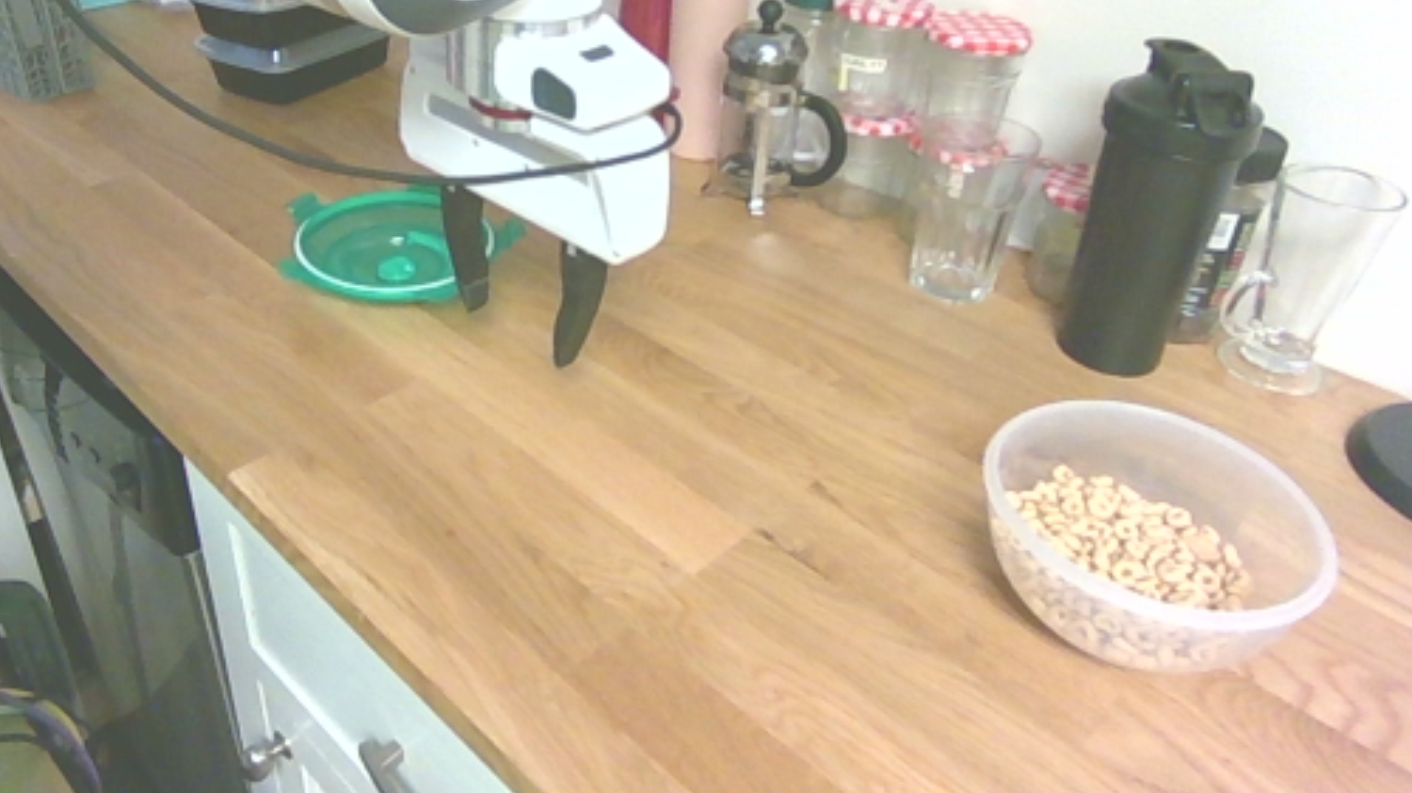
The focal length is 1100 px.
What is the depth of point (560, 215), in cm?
62.5
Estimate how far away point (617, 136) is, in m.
0.577
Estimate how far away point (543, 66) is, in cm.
57.3
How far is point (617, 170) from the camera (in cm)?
57.4
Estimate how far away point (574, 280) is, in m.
0.648
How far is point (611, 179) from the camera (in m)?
0.576
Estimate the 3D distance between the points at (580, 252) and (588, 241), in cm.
2.1
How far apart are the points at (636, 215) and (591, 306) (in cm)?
9.8
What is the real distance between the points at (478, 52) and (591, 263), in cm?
14.0
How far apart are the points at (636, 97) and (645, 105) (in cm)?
0.9
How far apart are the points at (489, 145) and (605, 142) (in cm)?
10.3
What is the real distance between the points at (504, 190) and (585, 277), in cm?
7.1
